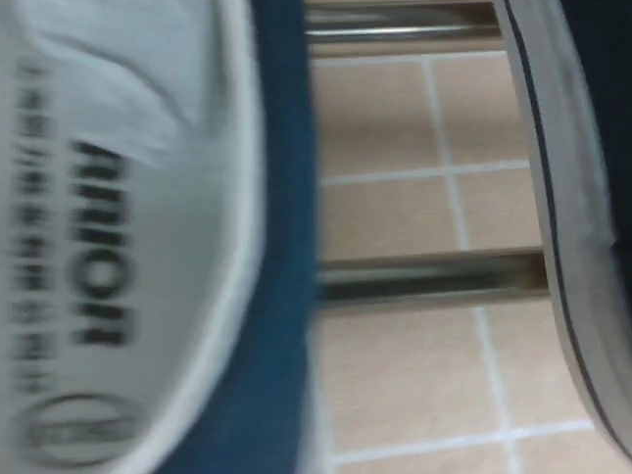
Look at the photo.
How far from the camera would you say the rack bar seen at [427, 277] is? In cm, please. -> 18.0 centimeters
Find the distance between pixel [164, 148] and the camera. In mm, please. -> 140 millimeters
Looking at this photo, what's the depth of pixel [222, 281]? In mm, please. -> 92 millimeters
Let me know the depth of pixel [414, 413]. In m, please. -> 0.231 meters
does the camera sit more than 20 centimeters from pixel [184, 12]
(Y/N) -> N
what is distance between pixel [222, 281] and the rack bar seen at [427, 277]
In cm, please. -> 9.3 centimeters
